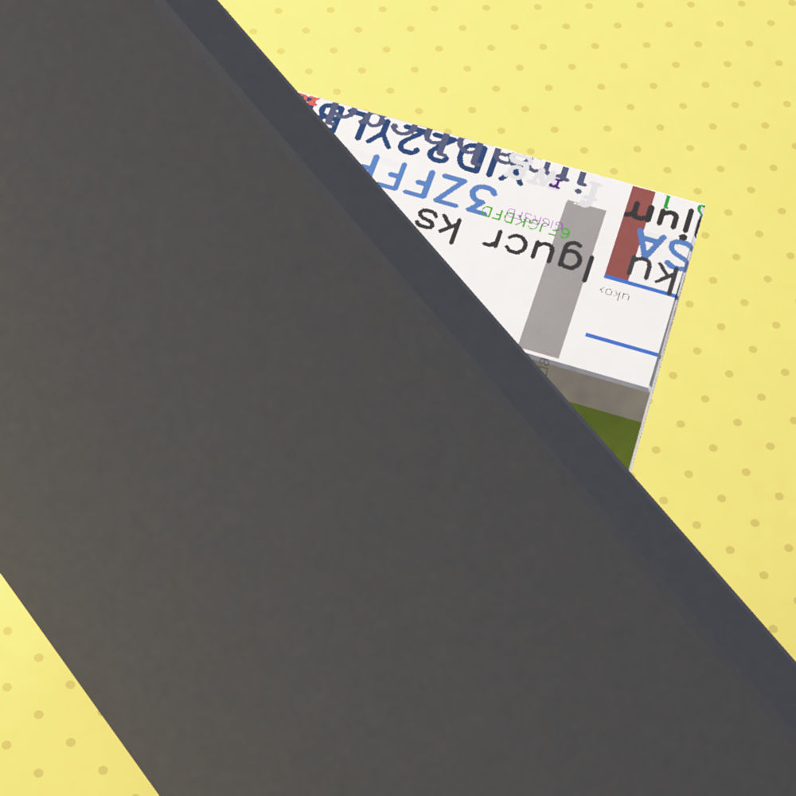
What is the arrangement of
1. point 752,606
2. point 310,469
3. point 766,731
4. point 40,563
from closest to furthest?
point 766,731 → point 310,469 → point 40,563 → point 752,606

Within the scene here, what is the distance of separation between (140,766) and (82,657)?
0.106 ft

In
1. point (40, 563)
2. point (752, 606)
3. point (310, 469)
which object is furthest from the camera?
point (752, 606)

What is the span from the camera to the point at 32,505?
590 mm

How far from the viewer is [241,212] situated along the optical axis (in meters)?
0.376

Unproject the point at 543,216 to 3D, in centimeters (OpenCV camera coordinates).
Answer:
(3.7, -4.6, 62.5)

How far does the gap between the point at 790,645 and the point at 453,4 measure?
0.940 ft

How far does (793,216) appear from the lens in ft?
2.925

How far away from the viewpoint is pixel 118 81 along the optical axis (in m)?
0.393

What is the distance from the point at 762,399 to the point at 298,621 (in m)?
0.421

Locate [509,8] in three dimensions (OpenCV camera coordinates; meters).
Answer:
(0.042, -0.147, 0.936)

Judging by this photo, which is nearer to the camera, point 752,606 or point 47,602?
point 47,602

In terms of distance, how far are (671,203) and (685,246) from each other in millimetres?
14

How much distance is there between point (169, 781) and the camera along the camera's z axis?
61.2 centimetres

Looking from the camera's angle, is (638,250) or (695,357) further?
(695,357)

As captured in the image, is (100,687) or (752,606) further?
(752,606)

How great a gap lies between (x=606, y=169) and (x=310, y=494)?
1.648 ft

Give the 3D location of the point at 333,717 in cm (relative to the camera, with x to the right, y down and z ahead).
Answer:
(-1.2, 6.0, 46.6)

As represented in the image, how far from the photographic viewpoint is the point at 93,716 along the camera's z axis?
770mm

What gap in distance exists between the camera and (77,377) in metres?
0.500

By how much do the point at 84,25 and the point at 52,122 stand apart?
0.042 m

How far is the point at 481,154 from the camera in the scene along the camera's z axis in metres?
0.634

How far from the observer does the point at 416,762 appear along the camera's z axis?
0.437 metres
